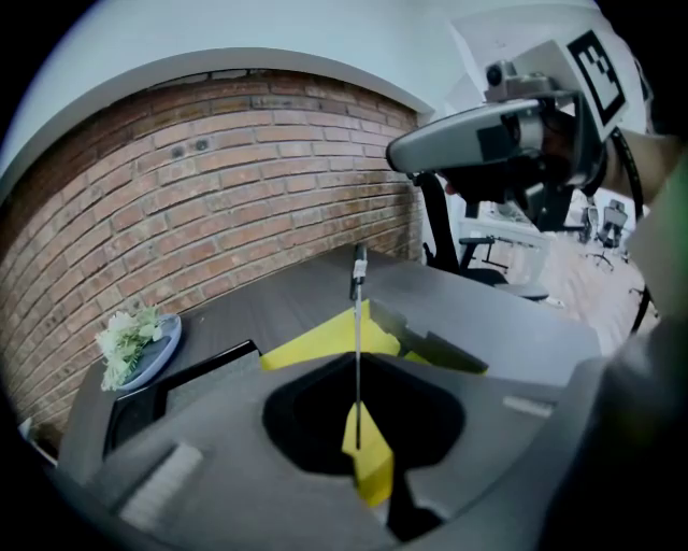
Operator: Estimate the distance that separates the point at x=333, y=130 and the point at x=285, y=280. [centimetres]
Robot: 58.2 centimetres.
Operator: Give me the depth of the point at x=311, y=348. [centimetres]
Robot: 22.1 centimetres.
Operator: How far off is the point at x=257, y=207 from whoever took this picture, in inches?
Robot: 17.4 inches.
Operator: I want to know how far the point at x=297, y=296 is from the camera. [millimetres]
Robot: 391 millimetres.
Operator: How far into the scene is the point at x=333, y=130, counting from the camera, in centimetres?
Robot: 49.7 centimetres.
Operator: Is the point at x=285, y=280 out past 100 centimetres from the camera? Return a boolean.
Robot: False
